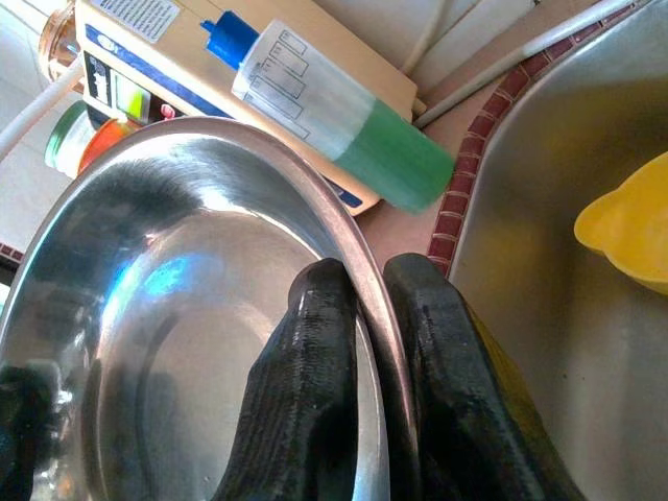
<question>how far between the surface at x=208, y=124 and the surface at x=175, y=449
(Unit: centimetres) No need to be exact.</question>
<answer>Just about 11 centimetres.</answer>
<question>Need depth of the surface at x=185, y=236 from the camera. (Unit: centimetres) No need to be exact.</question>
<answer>Estimated at 16 centimetres.</answer>
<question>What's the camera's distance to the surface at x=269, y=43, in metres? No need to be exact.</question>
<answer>I'd estimate 0.27 metres.</answer>
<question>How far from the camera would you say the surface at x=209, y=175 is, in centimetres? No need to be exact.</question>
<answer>I'd say 13 centimetres.</answer>
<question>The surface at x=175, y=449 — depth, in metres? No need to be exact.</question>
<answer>It's 0.15 metres away.</answer>
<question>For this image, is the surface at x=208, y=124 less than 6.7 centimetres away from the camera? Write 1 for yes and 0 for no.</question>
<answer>0</answer>
